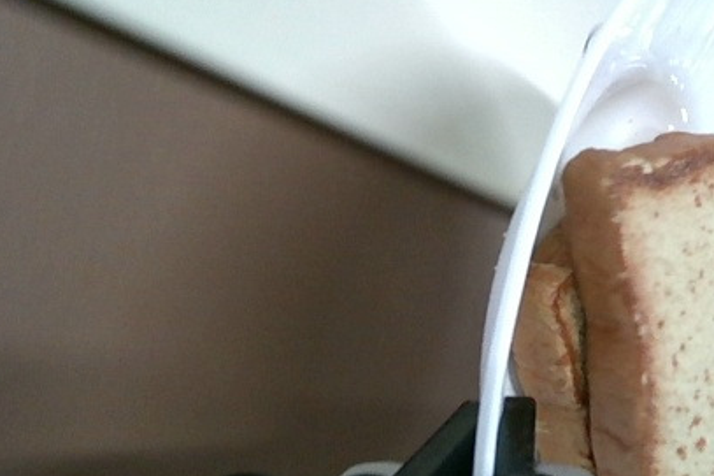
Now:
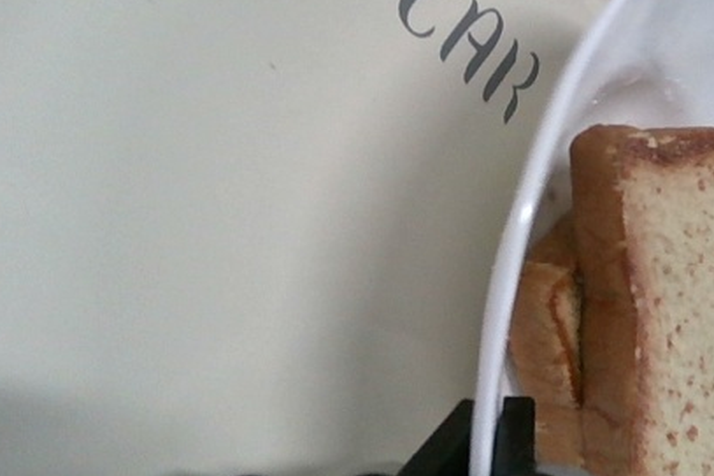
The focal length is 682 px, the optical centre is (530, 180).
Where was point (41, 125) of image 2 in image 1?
out of view
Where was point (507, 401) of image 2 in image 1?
on the gripper
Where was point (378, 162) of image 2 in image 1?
out of view
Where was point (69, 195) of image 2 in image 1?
out of view
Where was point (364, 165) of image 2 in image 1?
out of view
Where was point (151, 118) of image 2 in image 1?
out of view
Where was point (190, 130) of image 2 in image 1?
out of view
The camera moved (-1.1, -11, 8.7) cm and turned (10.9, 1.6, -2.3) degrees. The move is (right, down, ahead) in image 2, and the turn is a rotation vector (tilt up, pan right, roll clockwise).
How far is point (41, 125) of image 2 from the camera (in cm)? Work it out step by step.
In image 1: out of view, so can't triangulate
Depth by eye ≈ 11.1 cm
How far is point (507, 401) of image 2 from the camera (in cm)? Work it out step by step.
In image 1: it moves with the camera, so can't triangulate
Depth by eye ≈ 15.7 cm
